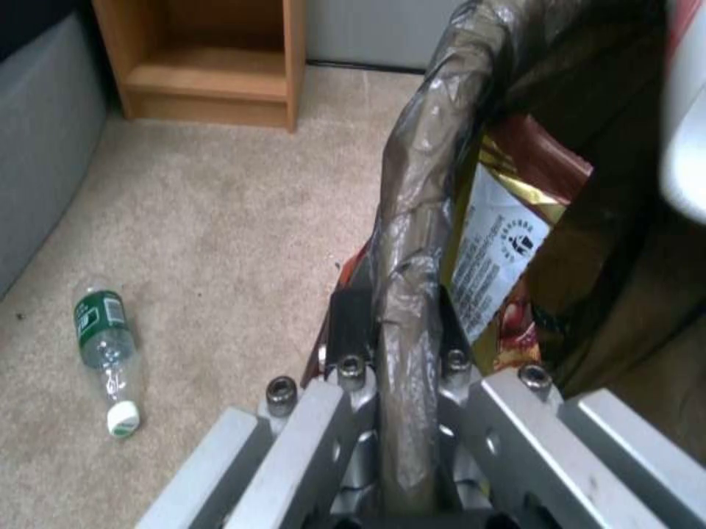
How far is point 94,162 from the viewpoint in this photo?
774mm

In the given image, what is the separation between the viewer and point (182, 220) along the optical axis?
0.701 m

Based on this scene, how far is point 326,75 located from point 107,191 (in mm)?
664

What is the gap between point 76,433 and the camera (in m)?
0.456

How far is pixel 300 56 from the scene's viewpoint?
99.2 centimetres

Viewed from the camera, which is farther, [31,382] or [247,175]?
[247,175]

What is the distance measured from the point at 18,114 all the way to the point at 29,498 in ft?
1.456

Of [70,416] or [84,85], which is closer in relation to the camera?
[70,416]

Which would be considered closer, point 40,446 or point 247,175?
point 40,446

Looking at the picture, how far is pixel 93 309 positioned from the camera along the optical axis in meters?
0.500

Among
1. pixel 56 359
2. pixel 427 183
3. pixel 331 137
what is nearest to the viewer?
pixel 427 183

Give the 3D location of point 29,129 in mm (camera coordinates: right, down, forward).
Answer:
(-537, -172, 595)

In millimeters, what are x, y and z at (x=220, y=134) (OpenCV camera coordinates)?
(-330, -247, 894)

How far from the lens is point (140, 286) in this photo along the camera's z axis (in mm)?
600

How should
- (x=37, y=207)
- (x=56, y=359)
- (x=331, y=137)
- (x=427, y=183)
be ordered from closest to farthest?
(x=427, y=183) → (x=56, y=359) → (x=37, y=207) → (x=331, y=137)

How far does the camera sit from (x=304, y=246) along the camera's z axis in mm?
688

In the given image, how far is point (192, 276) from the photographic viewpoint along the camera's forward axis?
0.624 meters

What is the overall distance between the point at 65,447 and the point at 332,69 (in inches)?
39.55

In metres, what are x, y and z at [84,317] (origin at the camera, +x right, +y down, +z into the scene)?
(-0.367, 0.050, 0.491)

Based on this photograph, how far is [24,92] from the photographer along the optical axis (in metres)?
0.584

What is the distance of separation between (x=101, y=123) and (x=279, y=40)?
1.711ft

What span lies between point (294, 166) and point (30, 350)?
1.740ft

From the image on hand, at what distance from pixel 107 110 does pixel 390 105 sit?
739 mm
